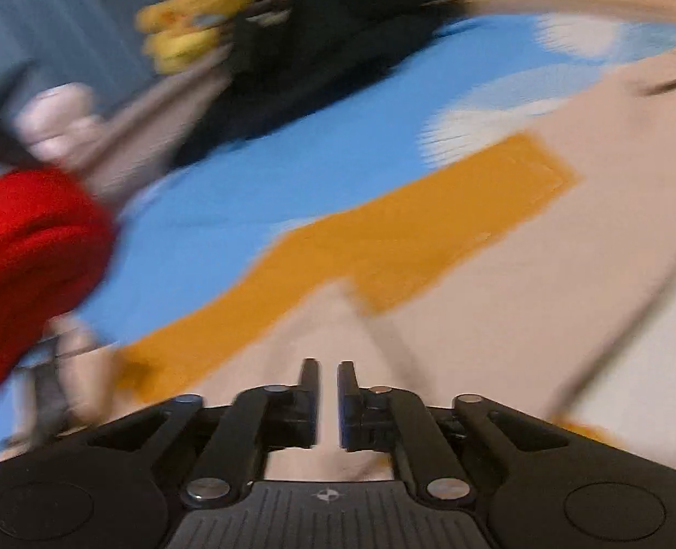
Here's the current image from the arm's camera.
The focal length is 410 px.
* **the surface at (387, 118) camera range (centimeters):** 58.2
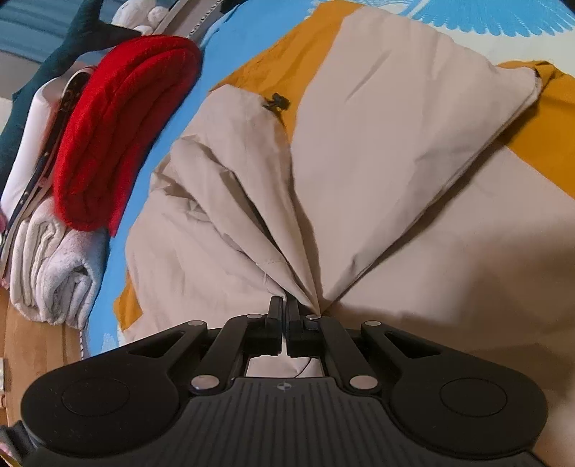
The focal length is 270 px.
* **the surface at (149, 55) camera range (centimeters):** 43.3
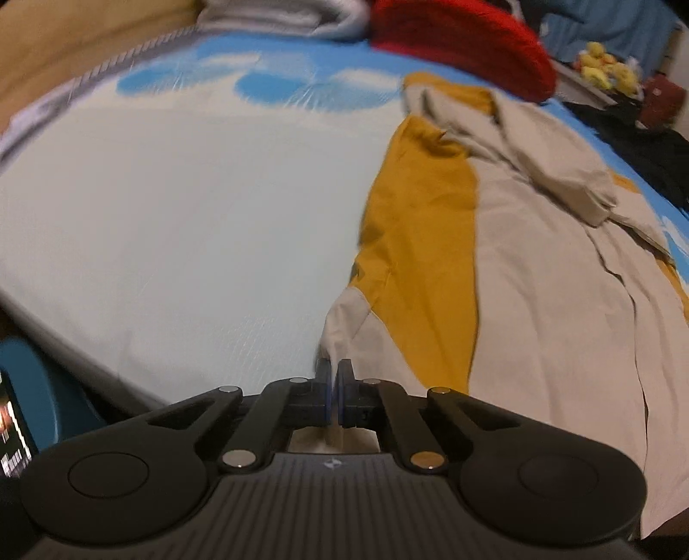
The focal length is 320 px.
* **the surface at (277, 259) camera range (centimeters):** 25.0
